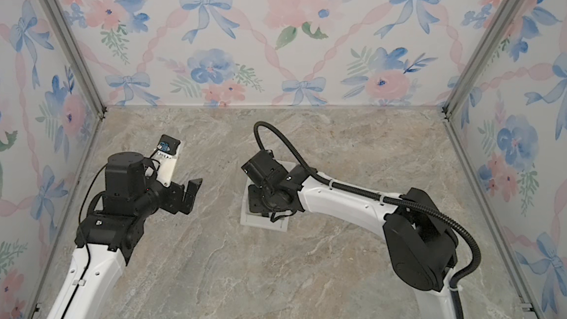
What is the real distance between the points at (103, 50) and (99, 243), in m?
0.737
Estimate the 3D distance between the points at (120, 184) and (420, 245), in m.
0.454
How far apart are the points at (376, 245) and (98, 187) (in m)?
0.771
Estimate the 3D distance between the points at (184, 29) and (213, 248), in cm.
60.5
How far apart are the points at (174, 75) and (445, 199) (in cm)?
87.9
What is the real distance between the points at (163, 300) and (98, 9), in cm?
76.3
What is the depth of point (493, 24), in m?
0.999
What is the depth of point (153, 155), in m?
0.652
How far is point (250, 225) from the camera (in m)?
0.947
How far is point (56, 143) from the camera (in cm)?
102.1
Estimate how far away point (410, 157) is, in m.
1.103
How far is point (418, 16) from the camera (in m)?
1.006
